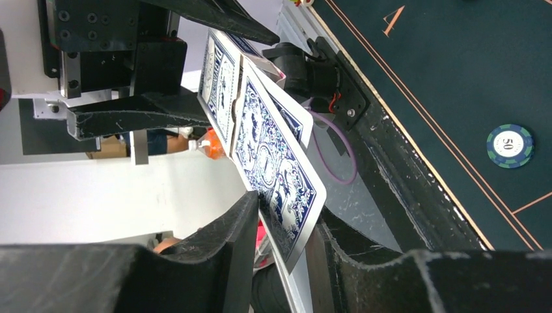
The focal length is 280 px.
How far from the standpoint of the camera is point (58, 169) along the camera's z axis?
2.56m

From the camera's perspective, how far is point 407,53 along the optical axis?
388 millimetres

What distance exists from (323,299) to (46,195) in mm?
3094

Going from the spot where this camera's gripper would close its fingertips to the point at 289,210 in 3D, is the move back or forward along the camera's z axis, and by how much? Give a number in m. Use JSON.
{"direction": "back", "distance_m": 0.028}

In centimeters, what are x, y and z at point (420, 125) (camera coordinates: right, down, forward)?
(18.8, -4.7, 37.9)

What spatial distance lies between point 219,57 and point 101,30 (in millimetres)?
72

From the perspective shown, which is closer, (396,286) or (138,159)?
(396,286)

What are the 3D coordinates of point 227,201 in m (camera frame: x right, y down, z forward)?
(-0.542, 0.417, 2.855)

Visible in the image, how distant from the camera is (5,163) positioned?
244.0 centimetres

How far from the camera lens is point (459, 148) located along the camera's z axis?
1.099 feet

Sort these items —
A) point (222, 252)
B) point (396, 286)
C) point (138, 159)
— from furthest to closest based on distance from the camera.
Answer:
point (138, 159), point (222, 252), point (396, 286)

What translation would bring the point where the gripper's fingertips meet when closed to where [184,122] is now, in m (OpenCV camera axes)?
(-0.071, -0.055, 0.065)

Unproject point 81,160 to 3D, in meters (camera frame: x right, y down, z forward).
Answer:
(-1.912, 0.004, 2.673)

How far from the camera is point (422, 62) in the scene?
37.0 cm

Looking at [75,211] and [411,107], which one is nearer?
[411,107]

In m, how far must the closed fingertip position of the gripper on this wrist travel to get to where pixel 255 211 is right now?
0.02

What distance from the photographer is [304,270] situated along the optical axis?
69.0 centimetres

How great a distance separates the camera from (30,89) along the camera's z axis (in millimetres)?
168

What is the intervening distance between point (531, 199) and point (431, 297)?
1.103ft

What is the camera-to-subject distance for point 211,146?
81.8cm

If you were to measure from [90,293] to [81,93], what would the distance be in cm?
20.2

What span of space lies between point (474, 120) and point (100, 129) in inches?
14.33

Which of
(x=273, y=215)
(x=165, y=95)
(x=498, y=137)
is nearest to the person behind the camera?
(x=273, y=215)

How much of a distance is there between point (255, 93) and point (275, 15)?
66.0cm

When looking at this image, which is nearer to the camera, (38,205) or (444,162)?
(444,162)

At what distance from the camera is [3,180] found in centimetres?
238.3

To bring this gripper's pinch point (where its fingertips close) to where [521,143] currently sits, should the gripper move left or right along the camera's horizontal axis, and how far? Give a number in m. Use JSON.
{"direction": "right", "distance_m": 0.236}
